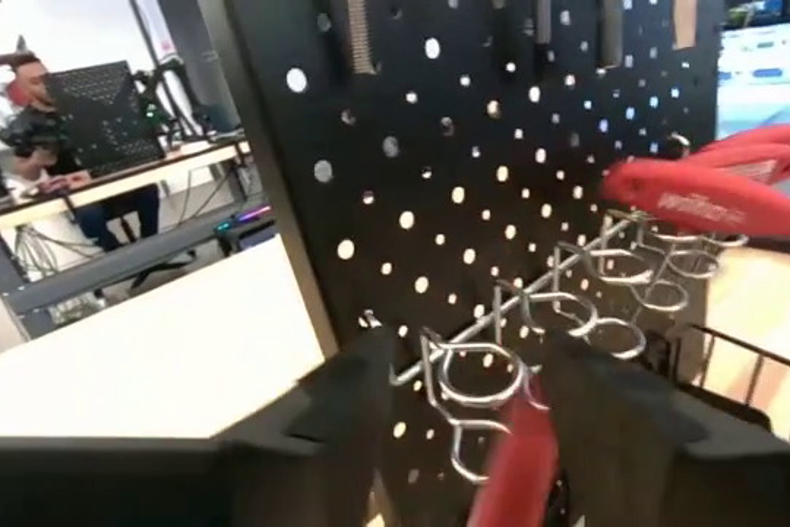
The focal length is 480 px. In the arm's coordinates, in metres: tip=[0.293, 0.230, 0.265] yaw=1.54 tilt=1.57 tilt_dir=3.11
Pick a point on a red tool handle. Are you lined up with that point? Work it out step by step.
Red tool handle: pixel (768, 163)
Spot straight below the gripper: below the image
Error right in the image ≈ 0.145 m
Error up in the image ≈ 0.116 m
Image right, in the arm's axes = (cos(yaw), sin(yaw)) = (cos(1.54), sin(1.54)) = (0.031, 1.000)
Image up, in the arm's axes = (-sin(yaw), cos(yaw)) = (-1.000, 0.031)
Move = error right × image right + error up × image up = 0.145 × (0.031, 1.000) + 0.116 × (-1.000, 0.031) = (-0.112, 0.149) m
Target = tip + move = (0.293, 0.230) + (-0.112, 0.149) = (0.181, 0.379) m
Distance to move = √((-0.112)² + 0.149²) = 0.186 m
Lined up (within 0.02 m)? 0.186 ≥ 0.02, so no
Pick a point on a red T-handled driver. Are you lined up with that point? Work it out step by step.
Red T-handled driver: pixel (701, 198)
Spot straight below the gripper: below the image
Error right in the image ≈ 0.104 m
Error up in the image ≈ 0.094 m
Image right, in the arm's axes = (cos(yaw), sin(yaw)) = (cos(1.54), sin(1.54)) = (0.031, 1.000)
Image up, in the arm's axes = (-sin(yaw), cos(yaw)) = (-1.000, 0.031)
Move = error right × image right + error up × image up = 0.104 × (0.031, 1.000) + 0.094 × (-1.000, 0.031) = (-0.091, 0.107) m
Target = tip + move = (0.293, 0.230) + (-0.091, 0.107) = (0.202, 0.337) m
Distance to move = √((-0.091)² + 0.107²) = 0.140 m
Lined up (within 0.02 m)? 0.140 ≥ 0.02, so no
